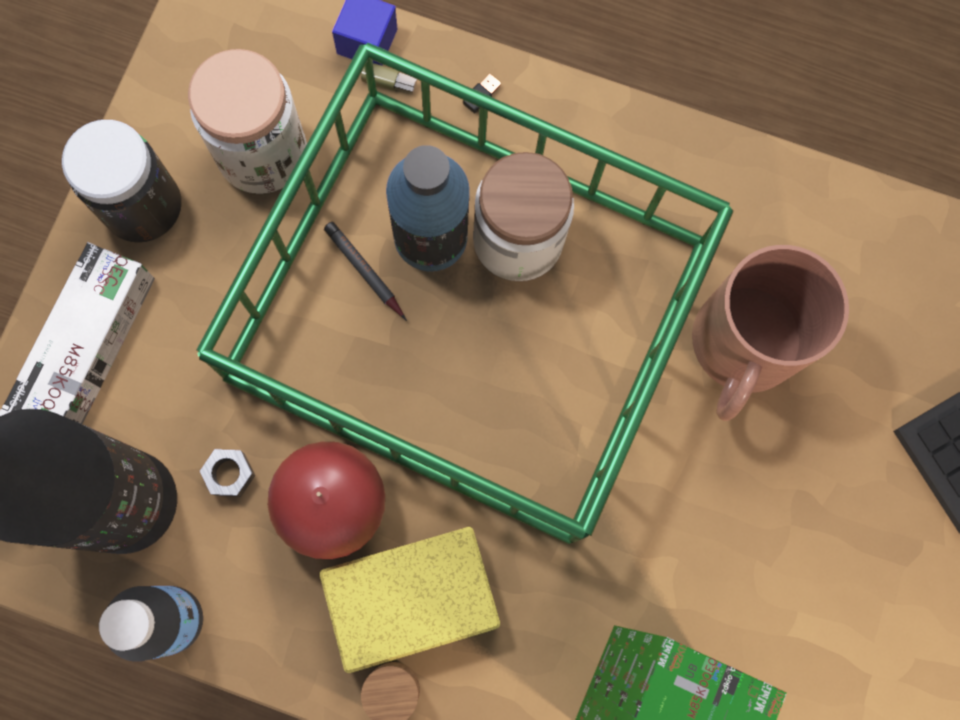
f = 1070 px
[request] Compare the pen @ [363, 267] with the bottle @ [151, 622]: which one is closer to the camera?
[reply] the bottle
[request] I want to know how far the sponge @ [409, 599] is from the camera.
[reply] 74.3 cm
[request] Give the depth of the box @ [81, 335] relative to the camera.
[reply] 77.1 cm
